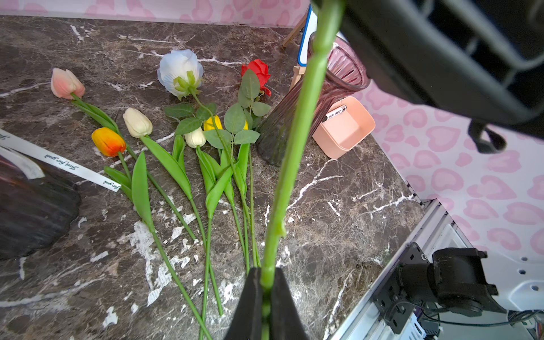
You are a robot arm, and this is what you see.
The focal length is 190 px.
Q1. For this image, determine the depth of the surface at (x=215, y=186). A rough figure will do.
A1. Looks like 13 inches.

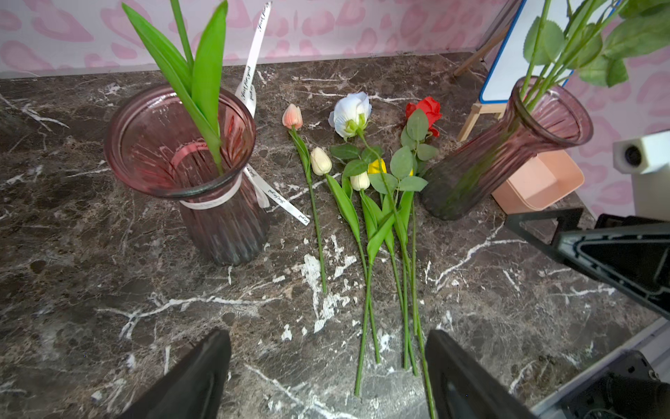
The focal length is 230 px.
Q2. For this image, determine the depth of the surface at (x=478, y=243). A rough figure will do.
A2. Looks like 17 inches.

